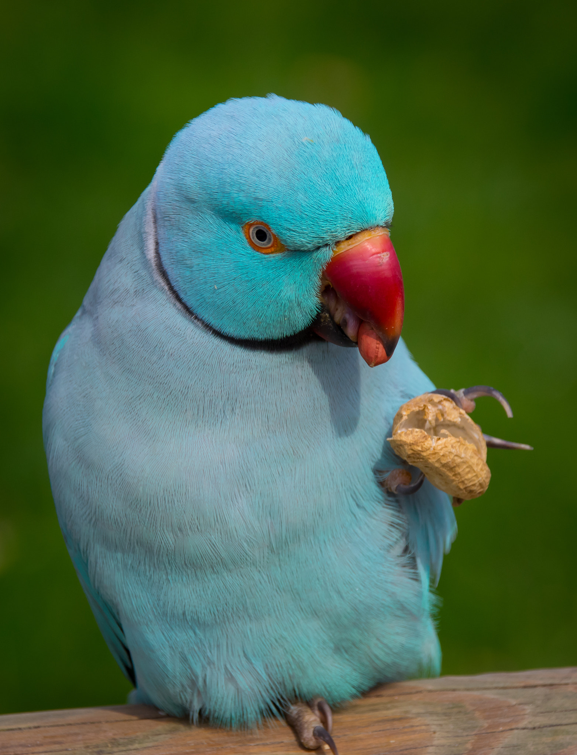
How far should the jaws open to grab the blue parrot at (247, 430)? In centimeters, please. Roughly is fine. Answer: Best guess: 8cm.
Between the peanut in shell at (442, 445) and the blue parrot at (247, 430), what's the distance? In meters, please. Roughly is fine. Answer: Best guess: 0.04m.
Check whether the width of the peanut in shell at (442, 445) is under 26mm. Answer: yes
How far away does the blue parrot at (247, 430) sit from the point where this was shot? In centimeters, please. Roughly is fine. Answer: Around 25cm.
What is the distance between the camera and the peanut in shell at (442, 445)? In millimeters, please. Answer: Approximately 243mm.
